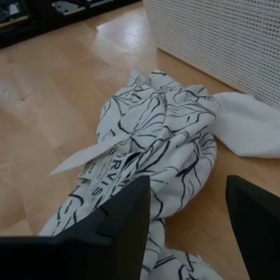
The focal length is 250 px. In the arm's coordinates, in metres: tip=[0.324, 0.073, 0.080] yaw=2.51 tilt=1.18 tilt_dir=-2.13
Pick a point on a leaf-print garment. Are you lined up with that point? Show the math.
Leaf-print garment: pixel (147, 156)
Spot straight below the gripper: (202, 259)
Gap right in the picture ≈ -0.029 m
Gap up in the picture ≈ 0.050 m
Picture right, in the arm's axes = (cos(yaw), sin(yaw)) = (cos(2.51), sin(2.51)) = (-0.807, 0.590)
Picture up, in the arm's axes = (-sin(yaw), cos(yaw)) = (-0.590, -0.807)
Move = gap right × picture right + gap up × picture up = -0.029 × (-0.807, 0.590) + 0.050 × (-0.590, -0.807) = (-0.006, -0.057) m
New position = tip + move = (0.324, 0.073) + (-0.006, -0.057) = (0.318, 0.016) m
Length of the move = √((-0.006)² + (-0.057)²) = 0.057 m
Lined up (within 0.02 m)? 0.057 ≥ 0.02, so no
